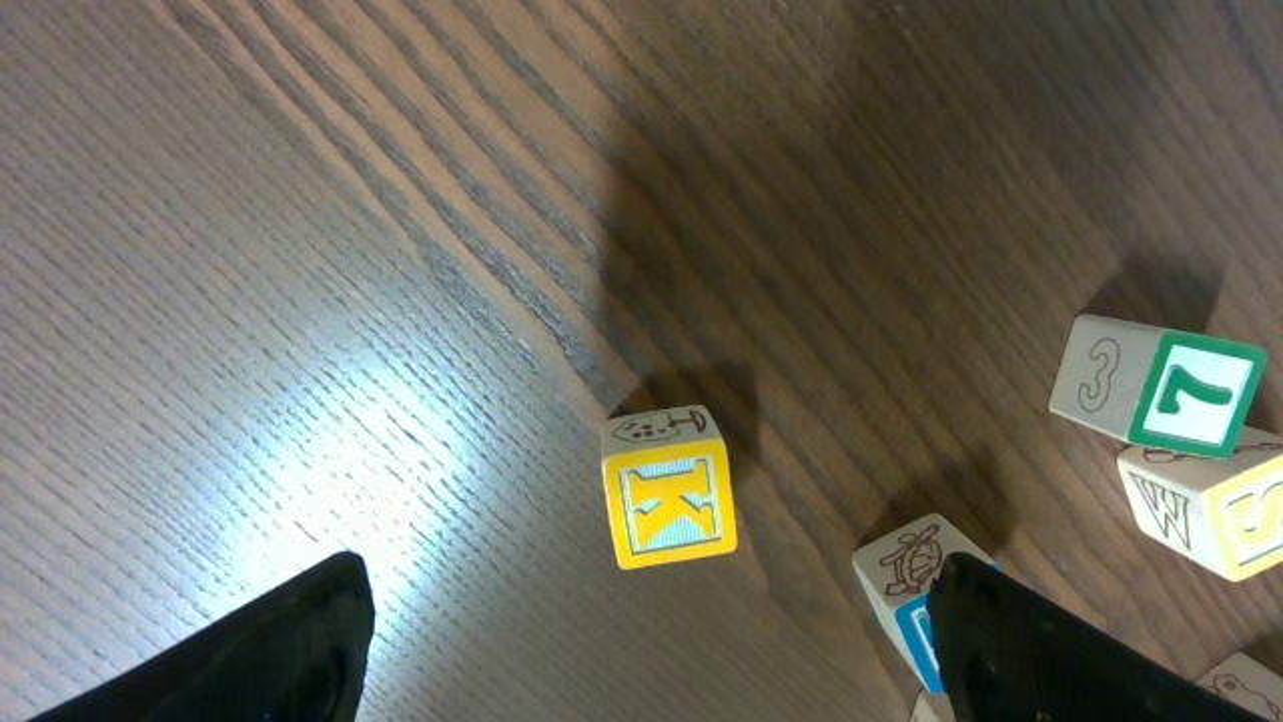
Query: if the fingers only open to 0.7 inches, is the wooden cube at pixel (666, 468) too wide for them? Yes or no?
Result: yes
Query: Where the white cube at pixel (897, 562) is the reference, is the wooden cube at pixel (666, 468) right or left of it in the photo?
Result: left
